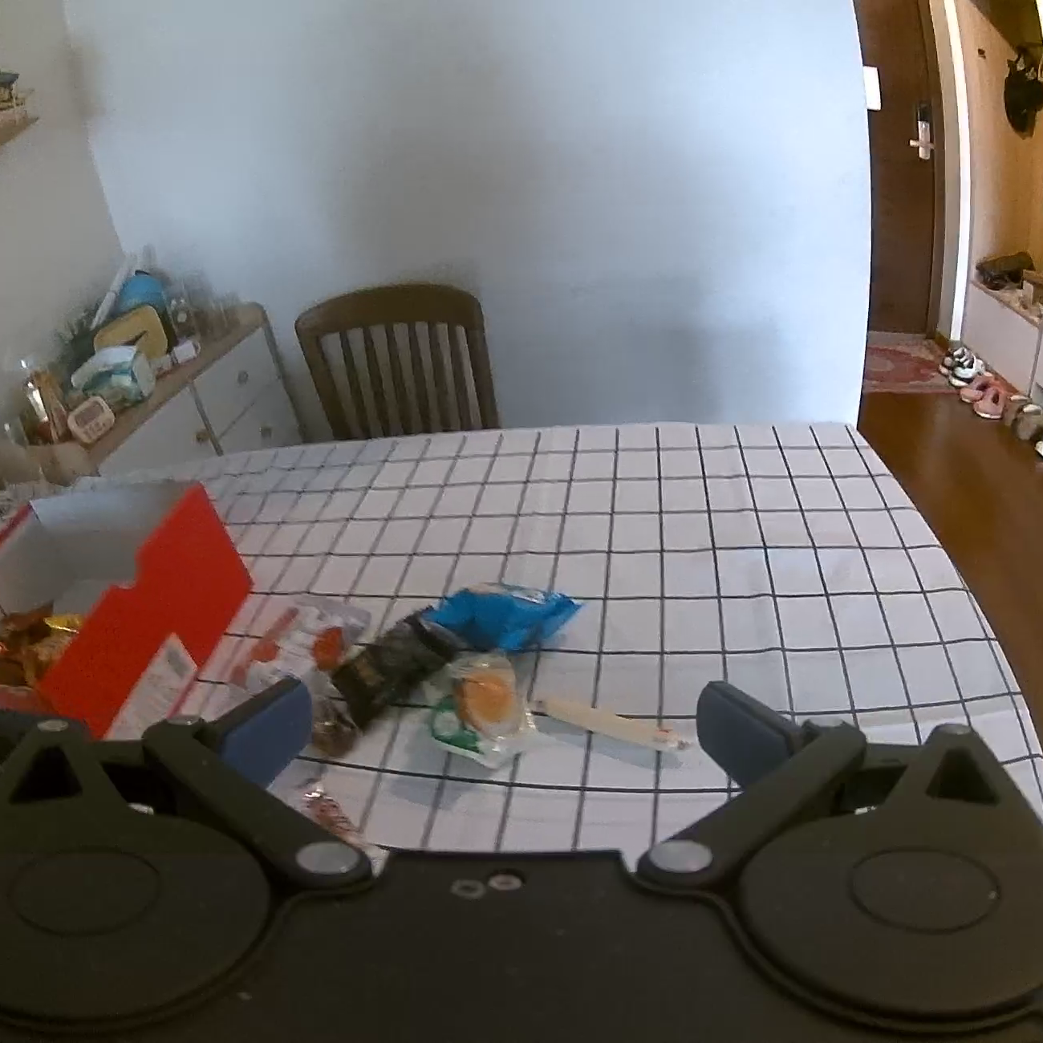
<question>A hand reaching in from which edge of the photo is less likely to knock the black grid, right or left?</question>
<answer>left</answer>
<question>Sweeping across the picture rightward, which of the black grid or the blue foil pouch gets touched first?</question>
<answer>the blue foil pouch</answer>
